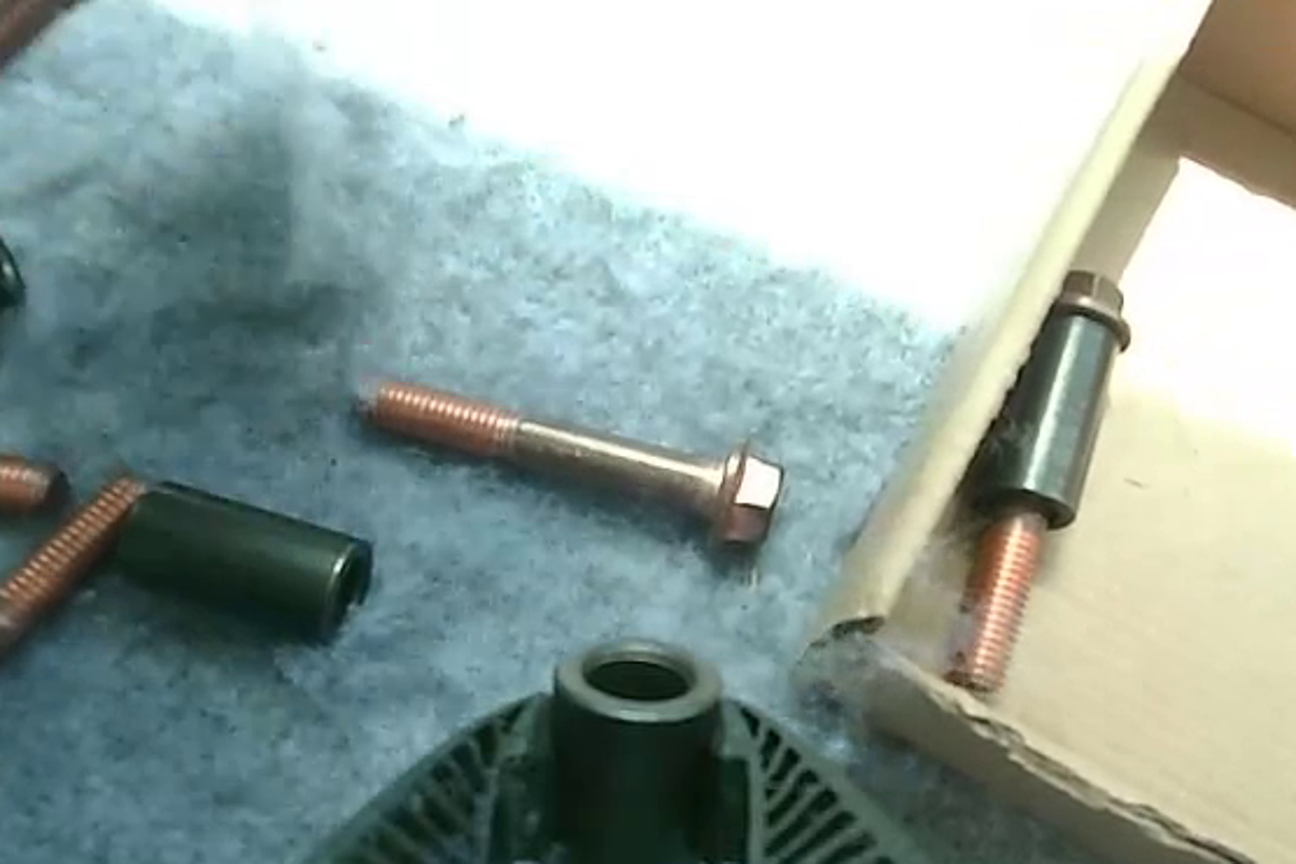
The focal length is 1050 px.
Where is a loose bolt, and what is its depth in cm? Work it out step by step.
Position in the image: (590, 459)
Edges: (384, 381), (771, 510)
Span in pixels = √((771 - 384)² + (510 - 381)²) = 408 px
Real span ≈ 7.0 cm
Distance = focal length · real span / span in pixels = 1050 · 7.0 / 408 = 18.0 cm
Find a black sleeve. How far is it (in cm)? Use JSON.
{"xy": [630, 858], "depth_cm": 11.6}
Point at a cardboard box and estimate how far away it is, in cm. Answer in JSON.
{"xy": [1171, 674], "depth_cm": 18.3}
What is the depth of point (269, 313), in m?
0.19
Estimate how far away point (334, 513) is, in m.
0.18
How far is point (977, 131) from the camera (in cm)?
21.2
